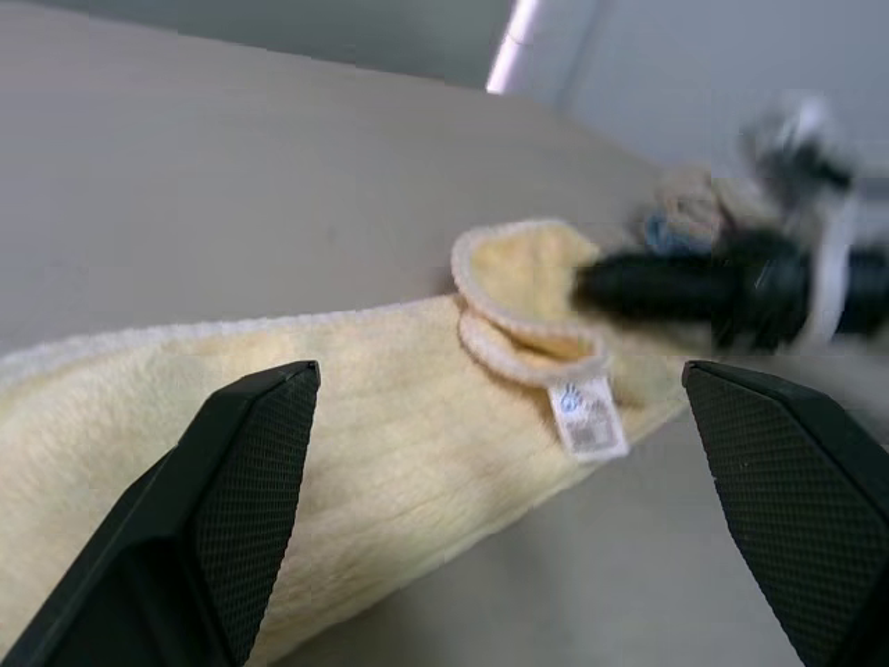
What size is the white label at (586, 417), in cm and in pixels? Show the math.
Actual size ~ 3.3 cm
Edges: (577, 383), (599, 460)
Size in the image = sqrt((599 - 577)**2 + (460 - 383)**2) = 80 px
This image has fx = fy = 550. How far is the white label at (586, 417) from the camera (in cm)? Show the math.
Depth = focal length * actual size / size in the image = 550 * 3.3 / 80 = 22.7 cm
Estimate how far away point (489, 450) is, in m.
0.213
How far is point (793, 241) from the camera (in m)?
0.265
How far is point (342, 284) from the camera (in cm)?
26.4
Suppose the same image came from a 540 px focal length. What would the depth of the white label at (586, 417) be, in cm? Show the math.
Depth = focal length * actual size / size in the image = 540 * 3.3 / 80 = 22.3 cm
